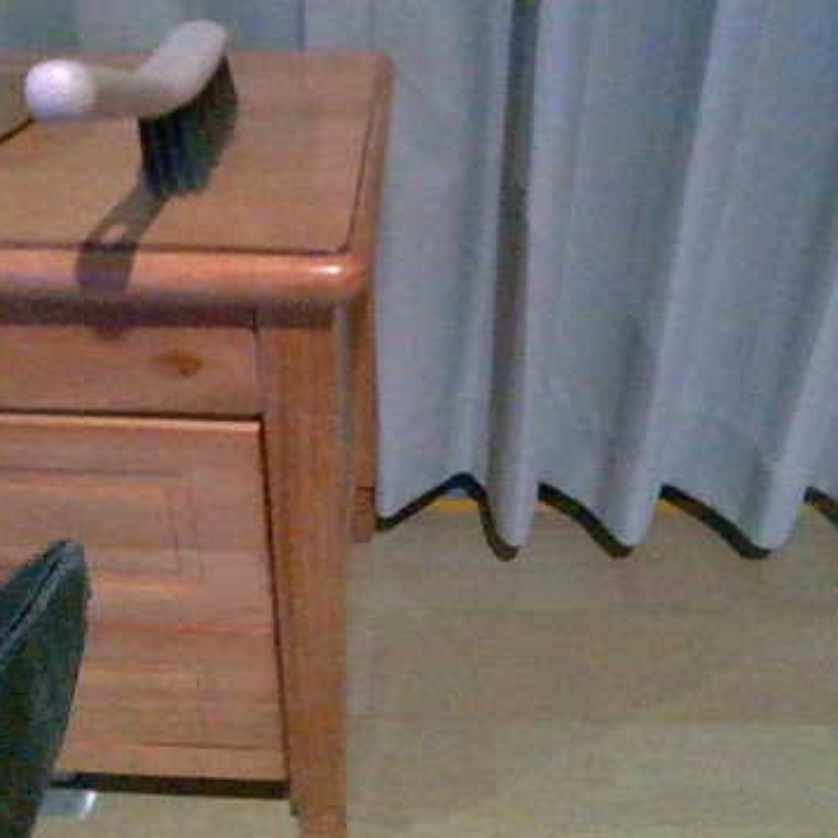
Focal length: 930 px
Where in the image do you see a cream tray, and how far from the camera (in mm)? not in view
How much further along its pointing direction must the tool tip go to reach the level of the brush (mm)? 368
